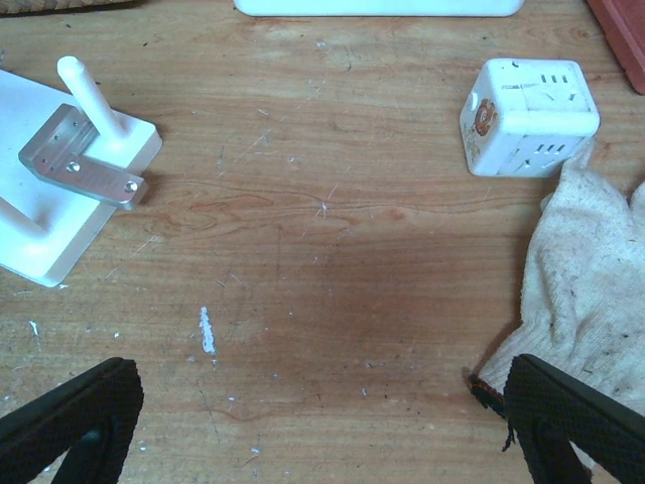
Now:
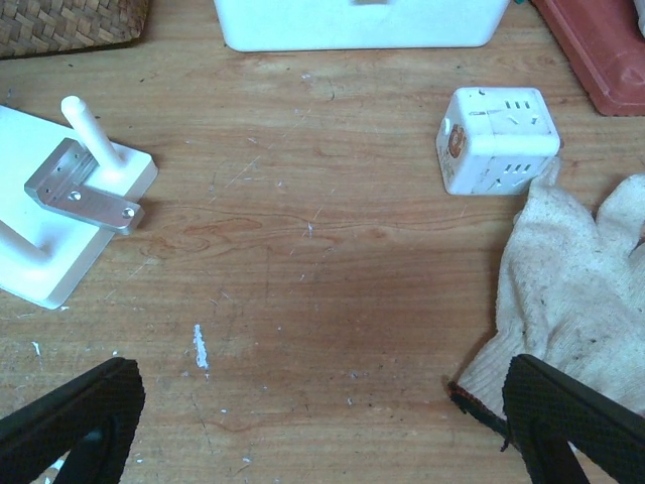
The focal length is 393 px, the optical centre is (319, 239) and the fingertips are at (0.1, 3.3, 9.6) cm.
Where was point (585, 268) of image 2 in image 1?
[617, 258]
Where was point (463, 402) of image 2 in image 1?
[484, 396]
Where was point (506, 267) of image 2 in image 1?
[534, 255]
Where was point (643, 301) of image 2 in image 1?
out of view
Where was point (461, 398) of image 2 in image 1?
[482, 392]
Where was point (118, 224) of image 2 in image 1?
[120, 198]
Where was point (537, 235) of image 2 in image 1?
[569, 221]
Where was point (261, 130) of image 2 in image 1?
[273, 101]
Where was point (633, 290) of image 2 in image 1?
out of view
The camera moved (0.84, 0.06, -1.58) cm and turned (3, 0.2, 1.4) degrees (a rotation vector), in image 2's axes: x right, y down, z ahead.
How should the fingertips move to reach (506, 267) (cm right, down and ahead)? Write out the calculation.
Same point in image 1: (534, 255)
Lens distortion: small
Without the rotation = (534, 255) rotated by (-3, -0.2, -1.4) degrees = (533, 270)
Shift in x = 533 − 506 = 27 px
Pixels from centre = 533 − 319 = 214 px
Depth = (focal length × move right − pixels from centre × move ahead) / shift = (393 × 0.84 − 214 × (-1.58)) / 27 = (330.12 − (-338.12)) / 27 = 668.24 / 27 = 24.7 cm
Right of the camera ≈ 11.9 cm
Down from the camera ≈ 1.8 cm
From the fingertips = (right, down, depth) − fingertips = (11.9, 1.8, 24.7) − (0.1, 3.3, 9.6) = (11.8, -1.5, 15.1) cm
Between the fingers? no
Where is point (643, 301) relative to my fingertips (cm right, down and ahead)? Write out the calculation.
Same point in image 1: out of view, so can't triangulate
Depth ≈ 23.2 cm
Right of the camera ≈ 19.4 cm
Down from the camera ≈ 3.7 cm
From the fingertips = (right, down, depth) − fingertips = (19.4, 3.7, 23.2) − (0.1, 3.3, 9.6) = (19.3, 0.4, 13.6) cm
Between the fingers? no
